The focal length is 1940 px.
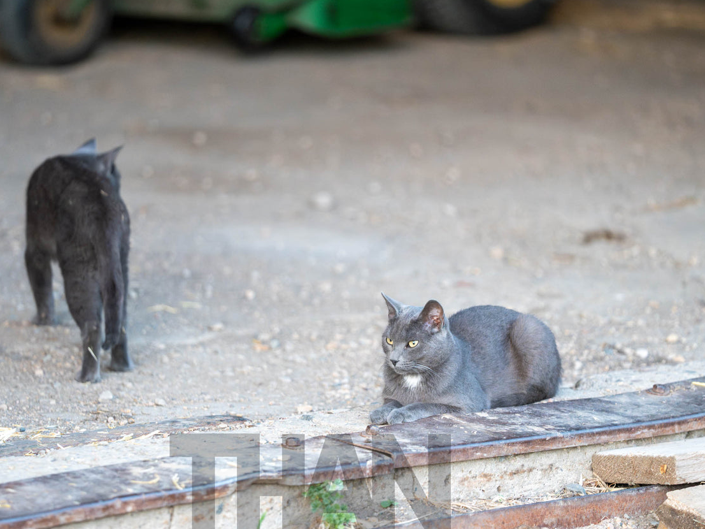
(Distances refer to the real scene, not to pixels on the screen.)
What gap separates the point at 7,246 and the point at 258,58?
837cm

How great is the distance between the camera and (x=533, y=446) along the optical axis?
22.0 feet

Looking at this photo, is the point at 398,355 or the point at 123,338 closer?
the point at 398,355

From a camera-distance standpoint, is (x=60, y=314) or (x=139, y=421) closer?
(x=139, y=421)

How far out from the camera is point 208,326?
1026cm

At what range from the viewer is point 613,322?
10.5 meters

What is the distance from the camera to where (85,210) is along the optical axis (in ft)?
28.7

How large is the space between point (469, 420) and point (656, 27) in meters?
16.8

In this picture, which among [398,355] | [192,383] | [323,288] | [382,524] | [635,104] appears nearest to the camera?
[382,524]

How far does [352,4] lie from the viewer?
1941 centimetres

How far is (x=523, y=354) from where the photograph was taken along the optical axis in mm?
7908

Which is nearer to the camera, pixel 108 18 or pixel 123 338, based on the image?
pixel 123 338

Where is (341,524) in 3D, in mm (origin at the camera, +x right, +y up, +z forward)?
(-36, -825, 6154)

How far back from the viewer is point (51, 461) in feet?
20.3

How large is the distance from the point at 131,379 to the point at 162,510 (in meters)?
3.03

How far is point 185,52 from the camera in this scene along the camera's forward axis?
66.6ft

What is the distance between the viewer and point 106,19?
64.2ft

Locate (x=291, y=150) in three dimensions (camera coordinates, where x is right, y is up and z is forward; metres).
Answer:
(-0.51, 0.94, 16.02)

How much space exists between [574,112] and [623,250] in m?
5.31

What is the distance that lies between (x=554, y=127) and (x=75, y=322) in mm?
8166

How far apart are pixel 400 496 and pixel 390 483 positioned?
0.07 m

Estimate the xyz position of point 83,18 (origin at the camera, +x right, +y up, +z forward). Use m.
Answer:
(-2.65, 2.42, 19.05)

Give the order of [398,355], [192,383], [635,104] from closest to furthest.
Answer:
[398,355] → [192,383] → [635,104]
